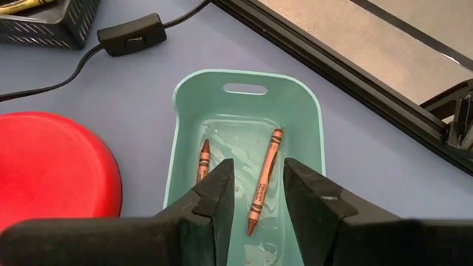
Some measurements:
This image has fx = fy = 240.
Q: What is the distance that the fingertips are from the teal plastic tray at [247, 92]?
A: 4.1 inches
